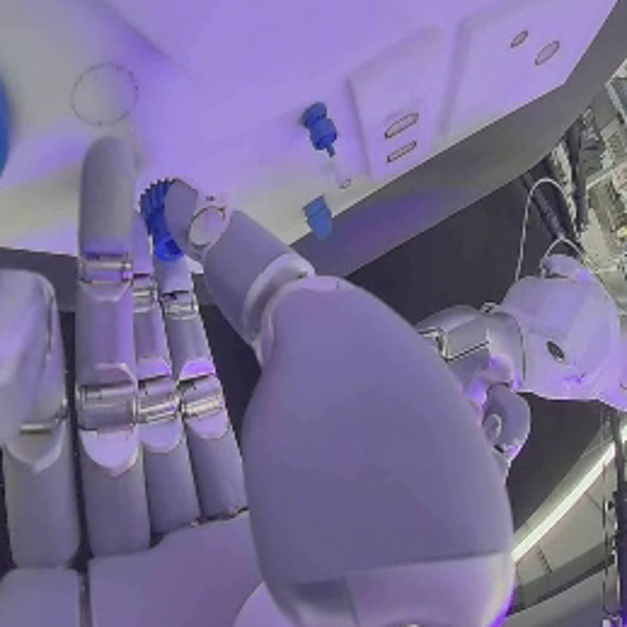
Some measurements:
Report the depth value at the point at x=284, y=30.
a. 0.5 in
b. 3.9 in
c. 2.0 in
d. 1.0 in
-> b
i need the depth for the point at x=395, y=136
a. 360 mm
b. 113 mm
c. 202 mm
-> c
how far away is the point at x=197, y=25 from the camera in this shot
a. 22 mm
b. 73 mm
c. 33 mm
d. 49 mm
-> b
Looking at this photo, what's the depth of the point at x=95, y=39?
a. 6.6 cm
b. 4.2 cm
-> a
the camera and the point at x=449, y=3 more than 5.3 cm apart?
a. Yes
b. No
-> a
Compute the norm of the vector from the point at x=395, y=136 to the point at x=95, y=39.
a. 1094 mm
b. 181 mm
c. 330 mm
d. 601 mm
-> b
